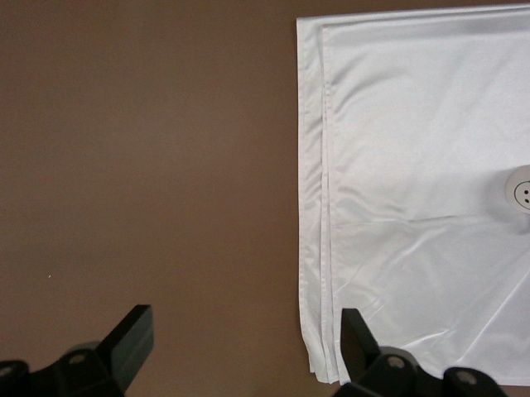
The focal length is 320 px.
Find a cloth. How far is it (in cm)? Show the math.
Position in the image: (415, 115)
Edges: (299, 195), (503, 195)
Span in pixels = 503 - 299 = 204 px
Physical span ≈ 37.3 cm
Distance from the camera = focal length × physical span / span in pixels = 320 × 37.3 / 204 = 58.5 cm
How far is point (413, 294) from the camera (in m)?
0.617
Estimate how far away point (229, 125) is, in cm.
58.8
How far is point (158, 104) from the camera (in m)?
0.588
